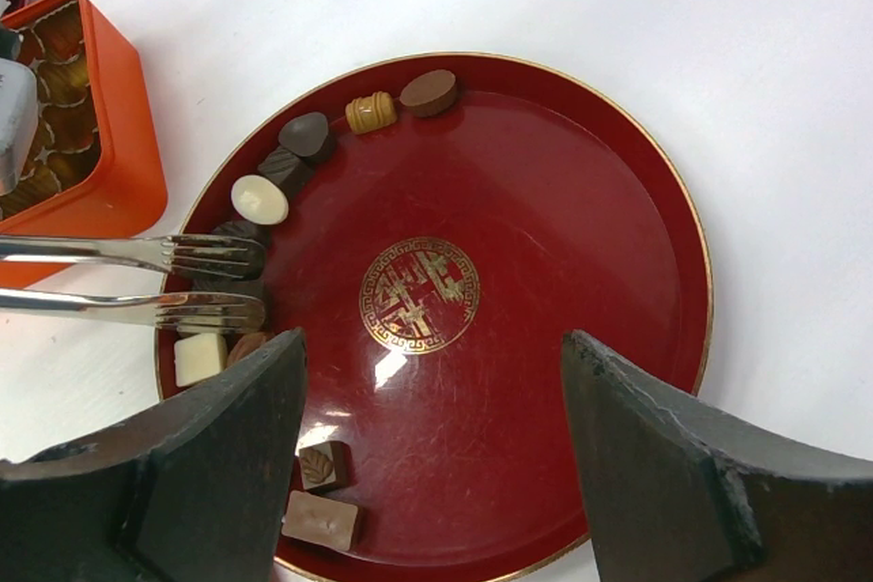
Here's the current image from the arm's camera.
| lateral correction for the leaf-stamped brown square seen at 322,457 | Left by 56 mm. |
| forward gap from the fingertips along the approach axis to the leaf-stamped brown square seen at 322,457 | 34 mm. |
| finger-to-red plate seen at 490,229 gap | 195 mm. |
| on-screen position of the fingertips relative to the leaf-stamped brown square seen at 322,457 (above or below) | Above. |
